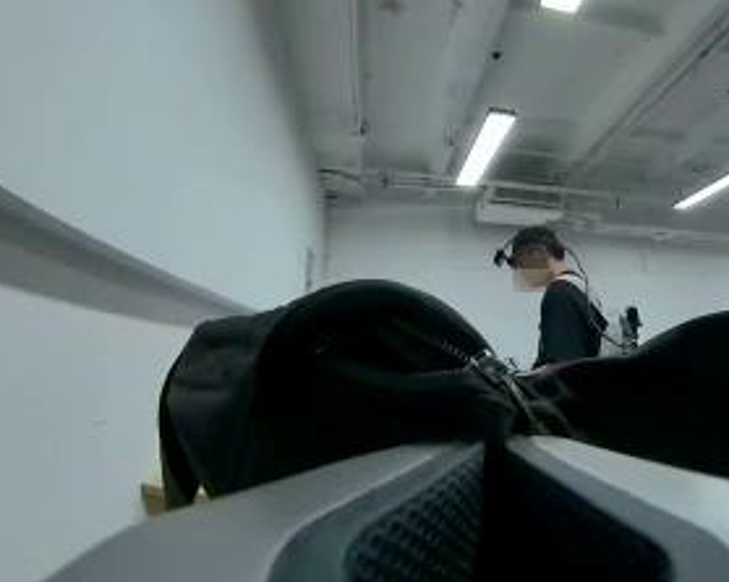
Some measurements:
- How much more depth does the spot at pixel <257, 35> have than the spot at pixel <202, 58>? A rough figure will do.
- approx. 0.4 m
- the spot at pixel <505, 74> vs the spot at pixel <142, 194>, which is further away
- the spot at pixel <505, 74>
- When you look at this photo, can you tell me which of the two, the spot at pixel <565, 150> or the spot at pixel <722, 79>, is positioned farther away from the camera that took it?
- the spot at pixel <565, 150>
- I'd like the distance from the camera to the spot at pixel <659, 204>. A rough figure will do.
- approx. 3.4 m
- Distance, the spot at pixel <659, 204> to the spot at pixel <505, 74>? A rough figure will do.
- approx. 2.5 m
